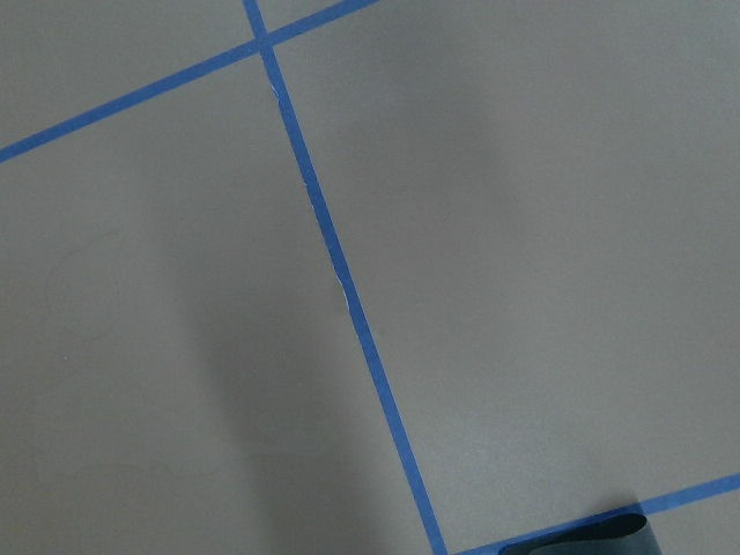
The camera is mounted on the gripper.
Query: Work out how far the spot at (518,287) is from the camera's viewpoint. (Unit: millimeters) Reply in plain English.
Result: Along the camera's viewing axis, the spot at (518,287) is 370 mm out.
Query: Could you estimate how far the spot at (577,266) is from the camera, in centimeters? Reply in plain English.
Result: In this image, the depth of the spot at (577,266) is roughly 36.5 cm.
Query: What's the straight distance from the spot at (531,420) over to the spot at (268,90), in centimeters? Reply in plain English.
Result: distance from the spot at (531,420) to the spot at (268,90) is roughly 30.2 cm
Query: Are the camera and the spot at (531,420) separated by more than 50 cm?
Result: no
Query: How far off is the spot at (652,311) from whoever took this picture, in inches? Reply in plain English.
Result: The camera is separated from the spot at (652,311) by 14.1 in.
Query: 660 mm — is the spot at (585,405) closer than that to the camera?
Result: yes
